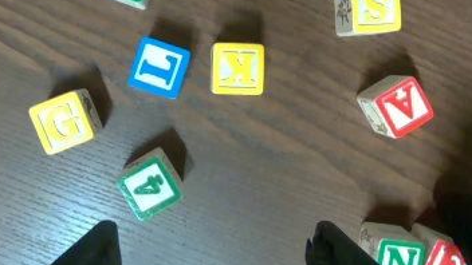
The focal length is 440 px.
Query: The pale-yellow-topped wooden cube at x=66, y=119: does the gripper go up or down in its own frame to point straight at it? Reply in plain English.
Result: Go down.
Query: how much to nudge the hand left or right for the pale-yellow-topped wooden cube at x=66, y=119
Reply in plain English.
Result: Something like 8.4 centimeters left.
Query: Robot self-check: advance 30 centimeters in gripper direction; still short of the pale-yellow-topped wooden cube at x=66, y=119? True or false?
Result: false
